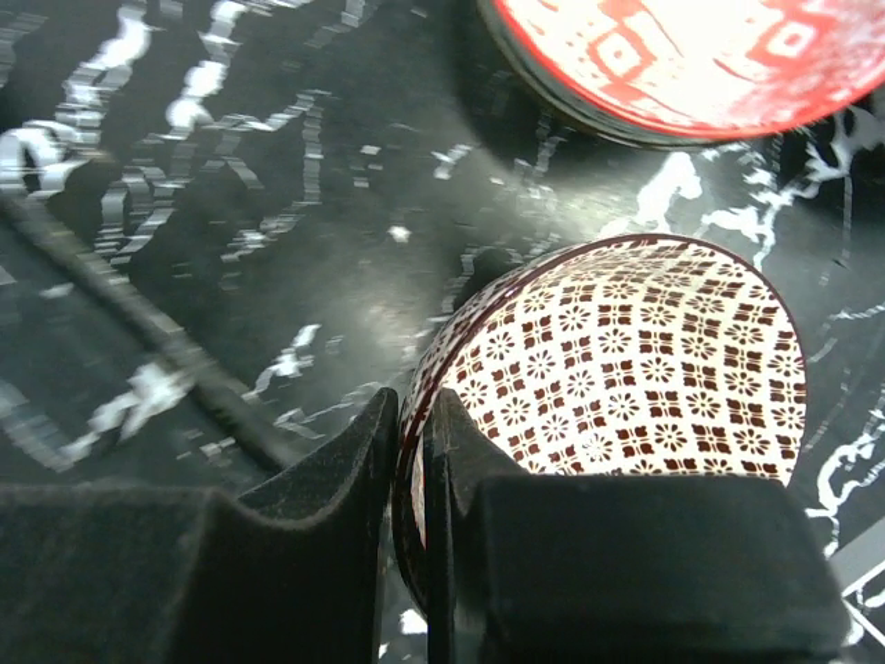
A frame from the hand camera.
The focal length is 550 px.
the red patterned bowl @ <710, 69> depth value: 16.2cm
